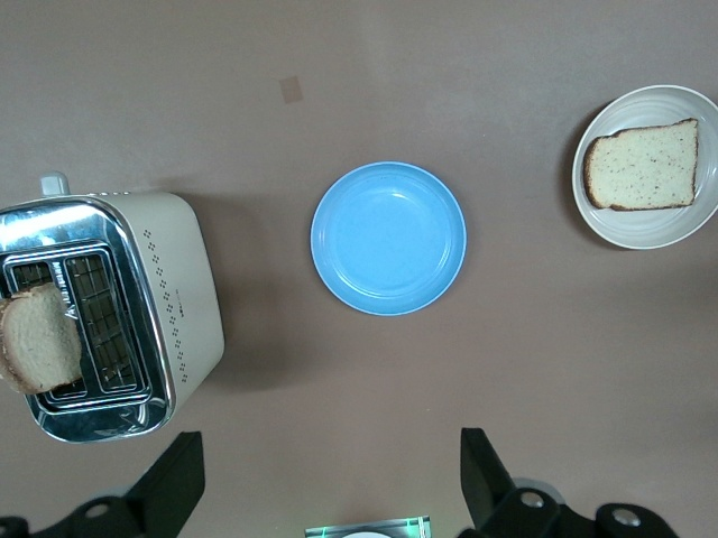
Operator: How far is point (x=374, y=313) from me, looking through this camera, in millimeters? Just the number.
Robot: 583
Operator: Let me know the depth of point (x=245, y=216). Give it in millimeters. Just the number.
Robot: 578
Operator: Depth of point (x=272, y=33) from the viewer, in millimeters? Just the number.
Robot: 530
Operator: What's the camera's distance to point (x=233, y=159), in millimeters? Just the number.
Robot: 563
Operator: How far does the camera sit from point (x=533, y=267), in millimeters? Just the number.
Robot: 587
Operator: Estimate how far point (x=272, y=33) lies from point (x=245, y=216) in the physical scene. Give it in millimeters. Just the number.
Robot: 230
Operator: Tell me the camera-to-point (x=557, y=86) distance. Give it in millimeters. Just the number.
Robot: 540
